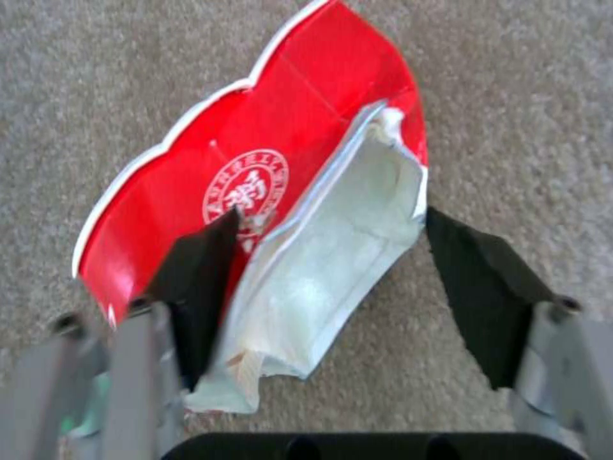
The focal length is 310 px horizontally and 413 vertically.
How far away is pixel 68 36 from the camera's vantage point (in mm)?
179

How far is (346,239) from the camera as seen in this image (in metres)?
0.128

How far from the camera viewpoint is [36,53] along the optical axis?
17.6 cm

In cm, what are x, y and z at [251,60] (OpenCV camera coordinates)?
(-3.2, -7.2, 17.6)

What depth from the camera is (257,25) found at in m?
0.180

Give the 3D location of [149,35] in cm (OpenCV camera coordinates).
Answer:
(-9.1, -8.4, 17.8)

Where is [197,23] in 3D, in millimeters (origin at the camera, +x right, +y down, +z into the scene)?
(-64, -90, 179)

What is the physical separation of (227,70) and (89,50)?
8.1cm

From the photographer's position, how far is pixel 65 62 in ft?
0.572

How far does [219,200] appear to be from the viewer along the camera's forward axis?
138mm

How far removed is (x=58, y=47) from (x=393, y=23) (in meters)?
0.194

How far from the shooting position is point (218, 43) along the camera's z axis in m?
0.176

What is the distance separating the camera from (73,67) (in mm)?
174

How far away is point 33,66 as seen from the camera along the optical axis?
0.174 meters
